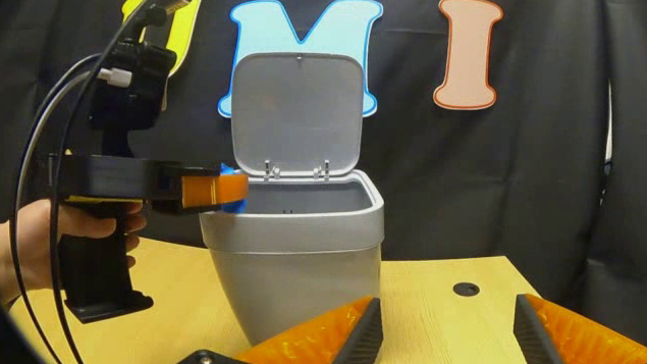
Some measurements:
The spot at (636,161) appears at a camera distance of 18 in.
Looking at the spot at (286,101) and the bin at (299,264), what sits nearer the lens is the bin at (299,264).
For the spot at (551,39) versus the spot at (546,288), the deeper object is the spot at (546,288).
